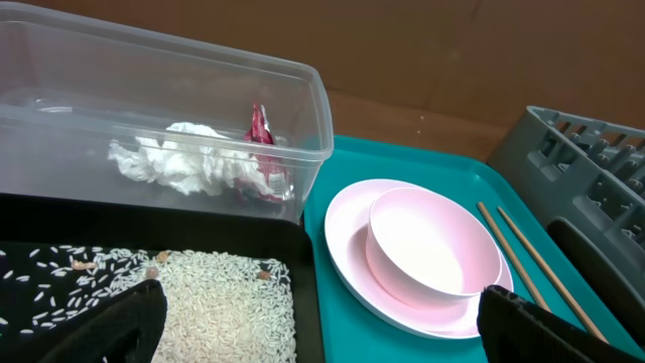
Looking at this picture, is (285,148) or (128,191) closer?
(285,148)

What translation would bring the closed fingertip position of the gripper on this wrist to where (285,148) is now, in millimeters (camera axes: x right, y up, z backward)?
(-26, 58, -140)

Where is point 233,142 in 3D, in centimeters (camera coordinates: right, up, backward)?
(-6.2, 2.7, -22.5)

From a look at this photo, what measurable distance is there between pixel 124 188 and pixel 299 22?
0.400 meters

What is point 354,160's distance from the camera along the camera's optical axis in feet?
1.429

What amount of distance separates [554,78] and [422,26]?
30.0cm

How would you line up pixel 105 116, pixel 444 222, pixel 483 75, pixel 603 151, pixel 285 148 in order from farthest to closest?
pixel 483 75
pixel 603 151
pixel 105 116
pixel 444 222
pixel 285 148

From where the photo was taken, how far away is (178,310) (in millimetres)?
229

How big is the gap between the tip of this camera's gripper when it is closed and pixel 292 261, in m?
0.187

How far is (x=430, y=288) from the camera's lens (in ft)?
0.788

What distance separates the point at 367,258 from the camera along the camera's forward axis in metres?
0.293

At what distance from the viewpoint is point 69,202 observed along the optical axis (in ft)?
0.756

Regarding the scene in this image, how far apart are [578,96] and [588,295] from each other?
503 mm

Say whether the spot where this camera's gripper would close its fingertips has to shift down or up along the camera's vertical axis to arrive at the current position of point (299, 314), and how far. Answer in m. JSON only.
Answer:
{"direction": "down", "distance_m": 0.064}

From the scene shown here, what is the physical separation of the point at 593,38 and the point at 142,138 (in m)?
0.750

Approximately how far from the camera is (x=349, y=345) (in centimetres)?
24.4

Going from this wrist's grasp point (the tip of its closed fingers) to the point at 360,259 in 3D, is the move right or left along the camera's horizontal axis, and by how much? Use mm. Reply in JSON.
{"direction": "right", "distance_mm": 35}

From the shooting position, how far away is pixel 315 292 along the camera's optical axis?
235 millimetres

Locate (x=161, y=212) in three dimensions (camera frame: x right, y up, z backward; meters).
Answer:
(-0.122, -0.022, -0.246)

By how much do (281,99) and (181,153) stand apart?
0.176 meters

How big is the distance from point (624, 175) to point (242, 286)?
23.21 inches

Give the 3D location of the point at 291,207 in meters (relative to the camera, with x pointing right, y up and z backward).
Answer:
(-0.027, -0.021, -0.278)

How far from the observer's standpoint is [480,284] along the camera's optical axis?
0.928 ft

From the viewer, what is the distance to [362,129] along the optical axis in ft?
1.716

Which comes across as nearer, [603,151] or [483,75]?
[603,151]

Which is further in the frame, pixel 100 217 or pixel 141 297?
pixel 100 217

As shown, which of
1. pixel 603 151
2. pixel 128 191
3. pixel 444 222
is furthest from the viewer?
pixel 603 151
